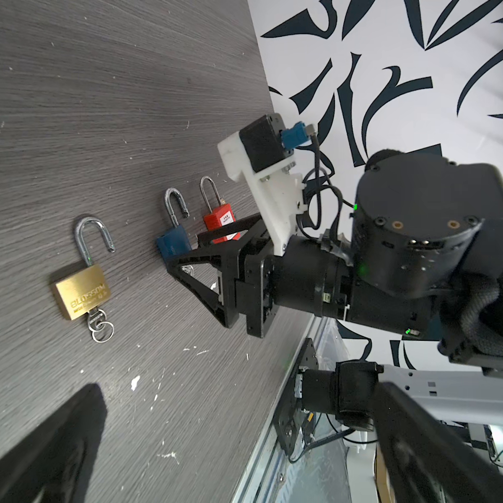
Question: Nudging the blue padlock @ (174, 243) sideways with fingers on its left side in the camera's view: toward the gripper or away from the gripper? Format: JSON
Answer: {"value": "toward the gripper"}

Question: Suppose the brass padlock @ (82, 292) is pushed on its left side, camera view. Does it slide toward the blue padlock @ (174, 243)? Format: JSON
Answer: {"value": "yes"}

Question: If only the right half of the picture were kept, would the brass padlock @ (82, 292) be cropped out? Format: JSON
Answer: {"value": "yes"}

